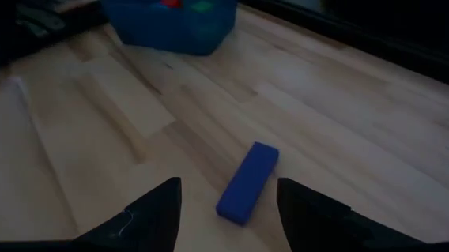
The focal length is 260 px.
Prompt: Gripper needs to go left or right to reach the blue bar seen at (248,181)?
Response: right

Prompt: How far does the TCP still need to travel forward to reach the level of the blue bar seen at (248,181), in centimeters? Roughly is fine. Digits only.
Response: 9

